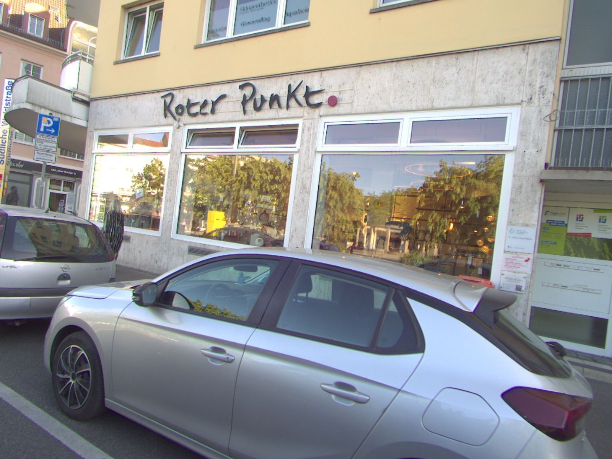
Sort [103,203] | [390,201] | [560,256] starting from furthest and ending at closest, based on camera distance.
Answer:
[390,201], [103,203], [560,256]

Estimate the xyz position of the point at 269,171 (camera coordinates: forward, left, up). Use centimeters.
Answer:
(1706, 166, 251)

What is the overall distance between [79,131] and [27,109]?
1915 mm

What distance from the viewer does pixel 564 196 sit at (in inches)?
232

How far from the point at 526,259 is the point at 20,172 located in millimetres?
28412

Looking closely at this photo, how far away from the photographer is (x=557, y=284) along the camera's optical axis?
19.2ft

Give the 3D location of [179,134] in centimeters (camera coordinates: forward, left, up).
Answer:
(889, 298, 216)

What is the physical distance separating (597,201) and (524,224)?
1336 mm

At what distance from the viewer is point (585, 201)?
5.76 metres

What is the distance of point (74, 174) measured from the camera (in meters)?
25.5

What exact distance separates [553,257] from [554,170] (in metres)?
1.30

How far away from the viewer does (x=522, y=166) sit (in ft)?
17.7

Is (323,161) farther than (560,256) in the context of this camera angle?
Yes

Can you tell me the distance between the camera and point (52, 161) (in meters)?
8.14

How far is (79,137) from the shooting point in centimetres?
1244

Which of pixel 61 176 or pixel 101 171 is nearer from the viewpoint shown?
pixel 101 171

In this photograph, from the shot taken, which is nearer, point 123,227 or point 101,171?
point 123,227

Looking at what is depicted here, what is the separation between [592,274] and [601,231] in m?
0.62

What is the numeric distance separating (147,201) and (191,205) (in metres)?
1.74

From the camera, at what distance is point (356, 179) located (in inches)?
599

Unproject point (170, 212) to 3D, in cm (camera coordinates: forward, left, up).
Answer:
(890, 323, 39)

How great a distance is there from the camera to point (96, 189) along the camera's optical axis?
35.4ft

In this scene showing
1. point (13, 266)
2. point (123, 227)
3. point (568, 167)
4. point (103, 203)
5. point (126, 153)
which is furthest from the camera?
point (103, 203)
